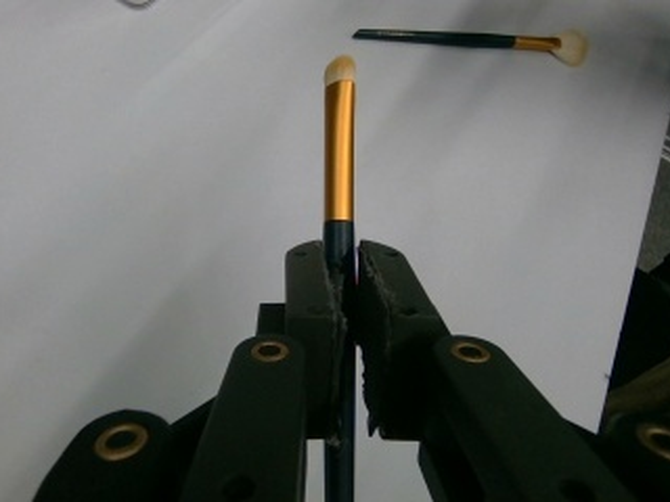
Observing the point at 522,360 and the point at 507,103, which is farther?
the point at 507,103

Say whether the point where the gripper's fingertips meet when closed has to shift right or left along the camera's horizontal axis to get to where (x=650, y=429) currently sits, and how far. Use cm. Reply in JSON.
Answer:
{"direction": "right", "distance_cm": 3.8}

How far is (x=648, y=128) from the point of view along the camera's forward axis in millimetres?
305

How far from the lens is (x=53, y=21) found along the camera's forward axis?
0.237m

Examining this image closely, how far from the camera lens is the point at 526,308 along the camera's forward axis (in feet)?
0.758

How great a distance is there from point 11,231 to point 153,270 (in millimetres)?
64

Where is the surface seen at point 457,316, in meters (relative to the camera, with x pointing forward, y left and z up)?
(0.221, -0.058, -0.031)

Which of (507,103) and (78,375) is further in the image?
(507,103)

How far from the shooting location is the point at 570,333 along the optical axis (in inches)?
9.10

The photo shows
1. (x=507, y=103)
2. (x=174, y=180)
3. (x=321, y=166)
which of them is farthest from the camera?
(x=507, y=103)

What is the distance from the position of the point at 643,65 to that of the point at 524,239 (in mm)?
186

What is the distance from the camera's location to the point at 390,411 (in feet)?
0.249

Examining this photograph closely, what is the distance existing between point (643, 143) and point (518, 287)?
0.485 feet

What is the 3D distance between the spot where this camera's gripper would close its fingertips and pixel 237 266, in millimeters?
102

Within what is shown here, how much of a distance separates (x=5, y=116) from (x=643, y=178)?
35.5 centimetres

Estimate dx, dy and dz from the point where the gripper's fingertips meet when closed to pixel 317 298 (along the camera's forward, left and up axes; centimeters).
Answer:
(-3.5, 0.4, -0.1)

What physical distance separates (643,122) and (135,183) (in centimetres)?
31.3

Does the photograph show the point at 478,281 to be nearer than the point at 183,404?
No

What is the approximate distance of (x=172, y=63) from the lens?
243mm

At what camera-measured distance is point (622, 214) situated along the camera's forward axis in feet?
0.889

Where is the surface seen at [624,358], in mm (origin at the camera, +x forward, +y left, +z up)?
(363, -221, -83)

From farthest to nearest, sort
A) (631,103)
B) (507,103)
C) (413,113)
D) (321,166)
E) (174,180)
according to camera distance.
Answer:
1. (631,103)
2. (507,103)
3. (413,113)
4. (321,166)
5. (174,180)

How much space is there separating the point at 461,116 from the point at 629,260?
4.78 inches

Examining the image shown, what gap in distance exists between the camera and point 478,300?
0.745ft

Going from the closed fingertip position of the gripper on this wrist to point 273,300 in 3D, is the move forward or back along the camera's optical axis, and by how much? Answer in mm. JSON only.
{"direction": "forward", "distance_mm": 92}

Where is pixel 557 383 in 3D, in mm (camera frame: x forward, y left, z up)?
(219, -103, -62)

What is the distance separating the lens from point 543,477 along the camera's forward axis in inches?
1.90
